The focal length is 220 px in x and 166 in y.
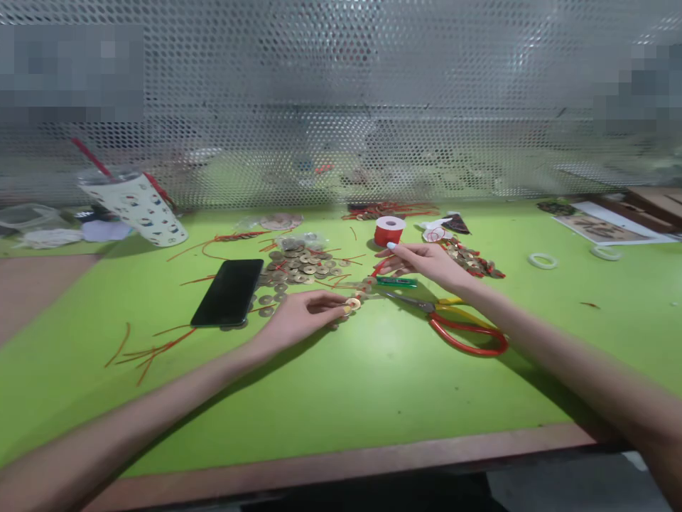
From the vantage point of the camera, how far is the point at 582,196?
2.194 ft

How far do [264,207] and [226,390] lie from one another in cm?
52.5

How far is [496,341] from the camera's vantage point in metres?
0.313

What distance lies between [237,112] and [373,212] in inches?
32.48

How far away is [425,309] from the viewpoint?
0.341 m

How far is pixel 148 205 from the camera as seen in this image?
0.396 m

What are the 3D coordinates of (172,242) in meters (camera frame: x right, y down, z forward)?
(-0.348, -0.039, 0.474)

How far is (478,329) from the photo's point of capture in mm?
318

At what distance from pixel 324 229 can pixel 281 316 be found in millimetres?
317

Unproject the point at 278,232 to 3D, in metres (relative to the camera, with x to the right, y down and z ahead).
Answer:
(-0.142, -0.074, 0.517)

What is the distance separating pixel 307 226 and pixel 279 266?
16.8cm

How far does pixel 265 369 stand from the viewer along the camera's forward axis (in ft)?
0.842

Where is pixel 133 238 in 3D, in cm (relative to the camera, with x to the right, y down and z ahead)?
(-44.6, -5.1, 49.4)

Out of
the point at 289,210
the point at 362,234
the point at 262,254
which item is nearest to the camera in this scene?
the point at 262,254

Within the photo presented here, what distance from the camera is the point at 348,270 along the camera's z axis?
0.421 metres

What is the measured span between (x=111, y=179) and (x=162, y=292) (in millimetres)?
251

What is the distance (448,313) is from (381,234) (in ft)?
0.759

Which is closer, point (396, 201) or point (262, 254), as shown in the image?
point (262, 254)

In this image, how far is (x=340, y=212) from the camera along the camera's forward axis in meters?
0.585

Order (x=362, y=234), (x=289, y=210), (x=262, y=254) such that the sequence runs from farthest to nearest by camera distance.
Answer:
(x=289, y=210)
(x=362, y=234)
(x=262, y=254)

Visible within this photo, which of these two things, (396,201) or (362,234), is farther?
(396,201)

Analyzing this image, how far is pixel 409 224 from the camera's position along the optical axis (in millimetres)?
553
